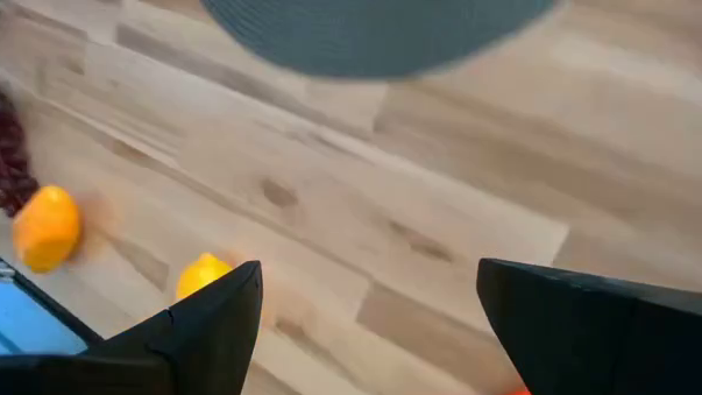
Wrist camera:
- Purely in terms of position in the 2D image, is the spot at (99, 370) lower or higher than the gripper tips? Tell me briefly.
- In the 2D image, the spot at (99, 370) appears lower than the gripper tips.
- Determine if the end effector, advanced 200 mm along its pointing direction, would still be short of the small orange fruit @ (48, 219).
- Yep
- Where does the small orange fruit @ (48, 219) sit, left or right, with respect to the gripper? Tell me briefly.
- Left!
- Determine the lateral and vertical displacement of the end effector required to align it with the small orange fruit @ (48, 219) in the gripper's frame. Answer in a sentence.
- Move the gripper 300 mm to the left and 84 mm down.
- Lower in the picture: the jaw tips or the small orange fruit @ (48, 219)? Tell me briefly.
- In the picture, the jaw tips appear lower than the small orange fruit @ (48, 219).
